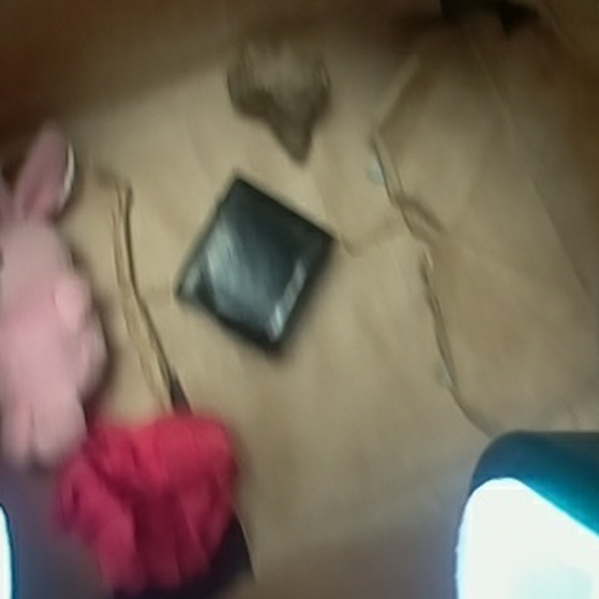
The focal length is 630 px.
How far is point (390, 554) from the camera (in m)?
0.216
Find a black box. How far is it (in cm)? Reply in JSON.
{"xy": [254, 263], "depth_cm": 21.0}
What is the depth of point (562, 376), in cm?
22.3
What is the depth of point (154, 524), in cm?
19.0
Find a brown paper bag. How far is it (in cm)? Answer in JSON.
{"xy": [586, 171], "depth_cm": 22.2}
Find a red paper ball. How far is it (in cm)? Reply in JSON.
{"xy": [154, 494], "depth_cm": 18.8}
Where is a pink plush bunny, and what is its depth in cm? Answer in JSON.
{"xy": [27, 322], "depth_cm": 19.4}
